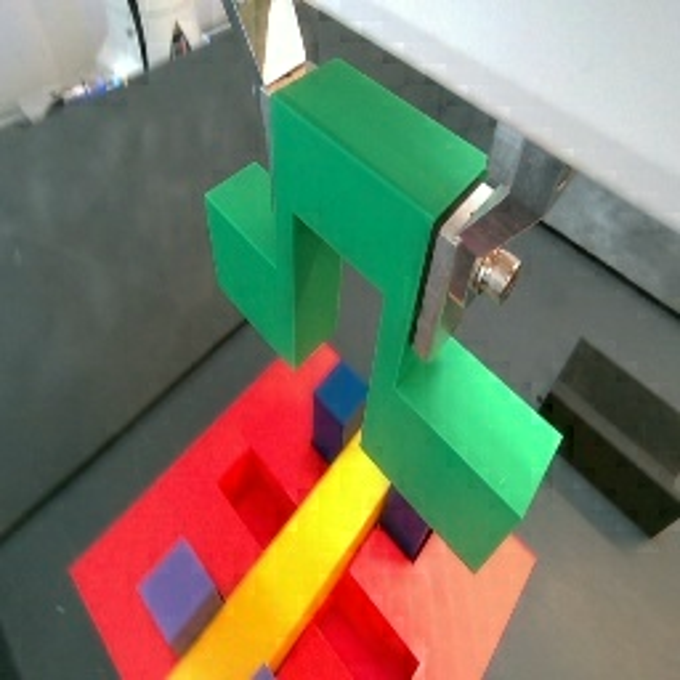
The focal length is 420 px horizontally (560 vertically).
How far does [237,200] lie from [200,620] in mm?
174

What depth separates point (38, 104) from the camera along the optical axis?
63.3 centimetres

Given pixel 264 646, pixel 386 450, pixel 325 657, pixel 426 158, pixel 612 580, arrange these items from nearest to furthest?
pixel 426 158 < pixel 386 450 < pixel 264 646 < pixel 325 657 < pixel 612 580

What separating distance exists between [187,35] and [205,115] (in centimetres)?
17.0

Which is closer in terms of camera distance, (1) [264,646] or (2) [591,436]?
(1) [264,646]

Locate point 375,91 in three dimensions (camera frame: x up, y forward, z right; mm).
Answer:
(64, 141, 15)

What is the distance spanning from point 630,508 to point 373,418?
318mm

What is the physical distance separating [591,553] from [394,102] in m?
0.351

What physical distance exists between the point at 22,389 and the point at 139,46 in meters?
0.328

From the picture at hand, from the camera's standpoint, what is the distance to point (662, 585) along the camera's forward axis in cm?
34.1

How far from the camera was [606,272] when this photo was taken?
0.524 metres

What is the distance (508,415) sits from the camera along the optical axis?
0.499ft

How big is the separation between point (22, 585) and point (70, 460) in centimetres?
7.6

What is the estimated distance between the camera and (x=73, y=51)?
78.2 centimetres

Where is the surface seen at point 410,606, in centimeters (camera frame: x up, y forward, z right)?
(-13.2, 27.6, 5.2)

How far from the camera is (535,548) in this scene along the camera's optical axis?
0.351m

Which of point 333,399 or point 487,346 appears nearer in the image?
point 333,399

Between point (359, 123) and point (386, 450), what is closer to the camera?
point (359, 123)

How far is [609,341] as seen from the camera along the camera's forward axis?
0.469 m

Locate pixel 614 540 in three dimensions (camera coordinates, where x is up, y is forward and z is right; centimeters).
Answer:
(-12.9, 35.7, 24.6)

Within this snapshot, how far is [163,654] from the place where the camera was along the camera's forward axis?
0.839 feet

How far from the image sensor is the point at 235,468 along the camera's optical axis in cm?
32.5

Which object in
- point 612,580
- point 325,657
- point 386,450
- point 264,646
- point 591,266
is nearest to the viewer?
point 386,450
